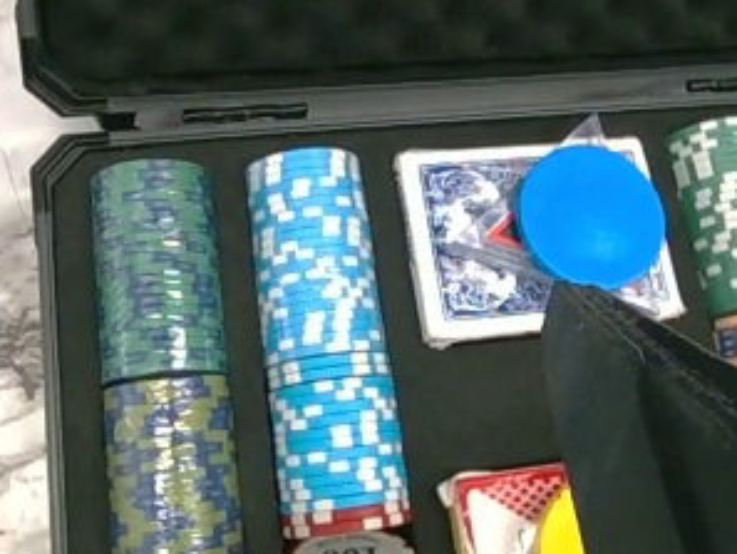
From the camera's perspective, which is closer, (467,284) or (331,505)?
(331,505)

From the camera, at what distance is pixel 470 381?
1.061 feet

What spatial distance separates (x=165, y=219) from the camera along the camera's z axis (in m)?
0.302

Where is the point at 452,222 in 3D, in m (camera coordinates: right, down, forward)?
(0.028, -0.019, 0.329)

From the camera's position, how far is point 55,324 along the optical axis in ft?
0.993

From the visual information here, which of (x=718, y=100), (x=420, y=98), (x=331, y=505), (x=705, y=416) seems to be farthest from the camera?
(x=718, y=100)

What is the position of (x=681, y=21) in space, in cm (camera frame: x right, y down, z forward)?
(12.1, -9.9, 37.6)

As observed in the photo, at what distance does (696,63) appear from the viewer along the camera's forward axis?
0.372 meters

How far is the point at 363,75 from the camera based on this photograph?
350mm

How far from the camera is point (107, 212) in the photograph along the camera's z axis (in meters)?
0.304

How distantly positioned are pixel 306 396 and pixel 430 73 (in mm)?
130

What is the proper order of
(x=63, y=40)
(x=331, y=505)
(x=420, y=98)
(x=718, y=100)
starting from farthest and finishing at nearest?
(x=718, y=100) → (x=420, y=98) → (x=63, y=40) → (x=331, y=505)

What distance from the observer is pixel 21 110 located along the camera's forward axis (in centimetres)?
36.8

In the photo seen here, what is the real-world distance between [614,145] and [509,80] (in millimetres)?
44

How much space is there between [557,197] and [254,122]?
105mm

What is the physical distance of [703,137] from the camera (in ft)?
1.149

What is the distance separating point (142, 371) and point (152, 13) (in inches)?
4.91

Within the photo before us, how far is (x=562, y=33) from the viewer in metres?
0.365

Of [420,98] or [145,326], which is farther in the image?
[420,98]

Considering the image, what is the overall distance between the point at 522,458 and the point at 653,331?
8.20 inches

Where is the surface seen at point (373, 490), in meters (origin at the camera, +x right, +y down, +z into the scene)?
(0.001, 0.062, 0.293)

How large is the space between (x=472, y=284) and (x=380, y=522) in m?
0.083

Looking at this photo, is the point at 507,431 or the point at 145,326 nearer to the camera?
the point at 145,326
